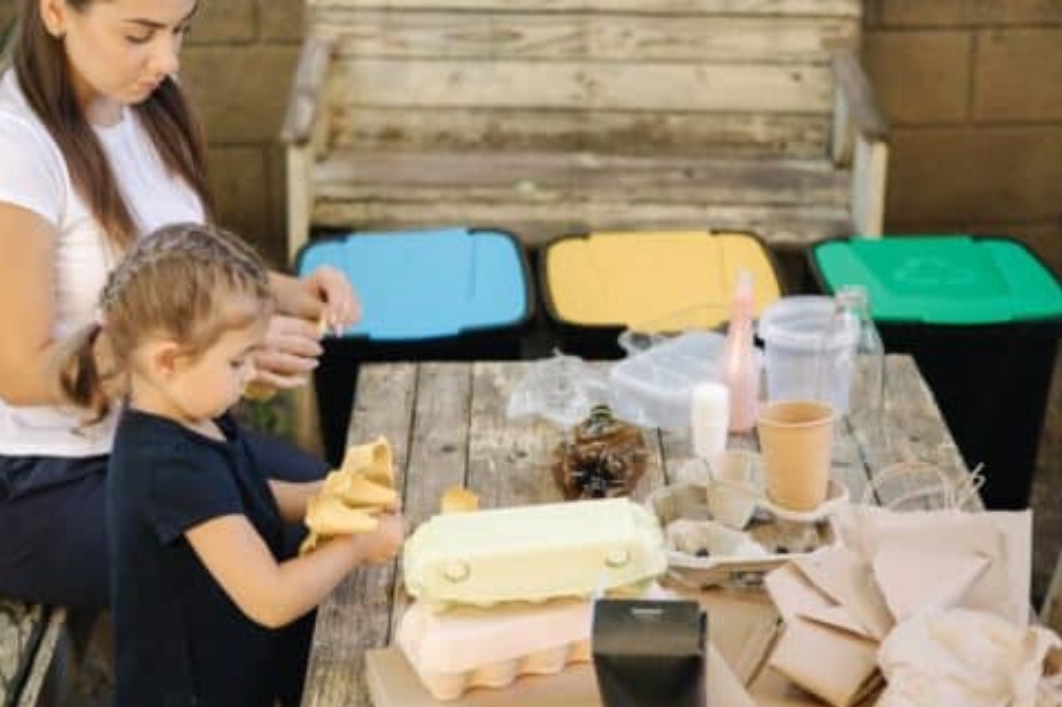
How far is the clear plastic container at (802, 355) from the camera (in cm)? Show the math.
Edges: (836, 299), (836, 412)
Physical size ≈ 20.1 cm
Size in pixels = 412 - 299 = 113 px
Focal length ≈ 1840 px
Distance = focal length × physical size / size in pixels = 1840 × 20.1 / 113 = 327.3 cm
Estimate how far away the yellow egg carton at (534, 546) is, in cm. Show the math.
Edges: (400, 566), (664, 541)
Physical size ≈ 32.9 cm
Size in pixels = √((664 - 400)² + (566 - 541)²) = 265 px
Distance = focal length × physical size / size in pixels = 1840 × 32.9 / 265 = 228.4 cm
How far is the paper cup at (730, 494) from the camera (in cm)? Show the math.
Edges: (733, 449), (733, 528)
Physical size ≈ 11.7 cm
Size in pixels = 528 - 449 = 79 px
Distance = focal length × physical size / size in pixels = 1840 × 11.7 / 79 = 272.5 cm
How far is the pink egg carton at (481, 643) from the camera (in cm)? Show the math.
Edges: (395, 643), (590, 641)
Physical size ≈ 24.1 cm
Size in pixels = √((590 - 395)² + (643 - 641)²) = 195 px
Distance = focal length × physical size / size in pixels = 1840 × 24.1 / 195 = 227.4 cm
